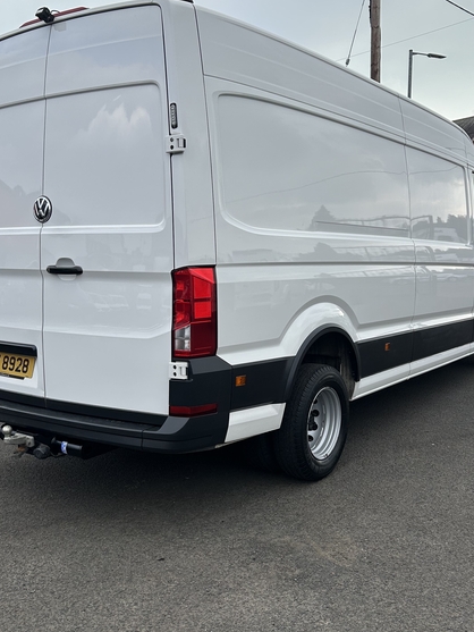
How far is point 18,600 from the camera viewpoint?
2.89 metres

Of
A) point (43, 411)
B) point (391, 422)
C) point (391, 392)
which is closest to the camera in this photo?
point (43, 411)

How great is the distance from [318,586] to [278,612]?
281 millimetres

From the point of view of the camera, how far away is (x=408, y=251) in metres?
5.44

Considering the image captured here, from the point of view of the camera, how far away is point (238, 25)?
369cm

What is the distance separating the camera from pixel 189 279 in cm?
329

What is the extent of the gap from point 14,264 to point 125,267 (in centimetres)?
84

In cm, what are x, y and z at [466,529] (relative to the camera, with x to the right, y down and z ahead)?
(122, 114, 363)

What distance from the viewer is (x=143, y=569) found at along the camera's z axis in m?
3.19

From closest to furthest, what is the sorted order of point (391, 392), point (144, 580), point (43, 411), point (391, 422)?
point (144, 580), point (43, 411), point (391, 422), point (391, 392)

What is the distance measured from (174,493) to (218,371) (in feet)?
3.60

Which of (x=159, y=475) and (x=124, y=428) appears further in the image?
(x=159, y=475)

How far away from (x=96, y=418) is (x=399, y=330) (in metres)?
2.71

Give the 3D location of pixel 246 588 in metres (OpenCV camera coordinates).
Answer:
(0.04, 1.20, 3.01)

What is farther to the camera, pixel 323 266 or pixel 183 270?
pixel 323 266

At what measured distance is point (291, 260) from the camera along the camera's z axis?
3939mm

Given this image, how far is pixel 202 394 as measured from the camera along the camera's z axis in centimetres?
337

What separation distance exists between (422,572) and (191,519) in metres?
1.27

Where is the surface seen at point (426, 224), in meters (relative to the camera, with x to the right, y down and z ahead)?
(1.61, -0.78, 5.84)

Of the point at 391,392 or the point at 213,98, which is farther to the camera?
the point at 391,392

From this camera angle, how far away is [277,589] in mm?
3001

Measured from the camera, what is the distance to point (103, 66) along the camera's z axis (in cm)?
354

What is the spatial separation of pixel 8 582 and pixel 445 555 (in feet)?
6.74
